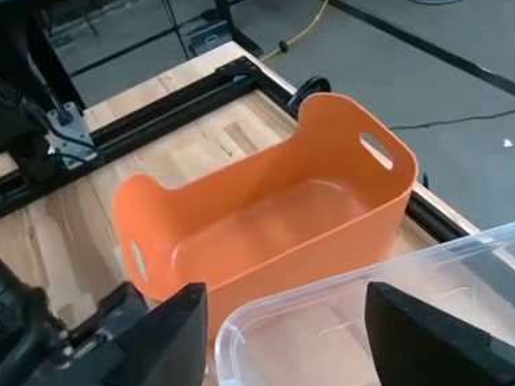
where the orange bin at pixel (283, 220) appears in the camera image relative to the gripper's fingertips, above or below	Above.
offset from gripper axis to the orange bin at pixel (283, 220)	Right: 2.7 cm, down: 12.6 cm.
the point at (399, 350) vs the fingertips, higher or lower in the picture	Lower.
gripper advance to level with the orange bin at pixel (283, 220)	41.0 cm.
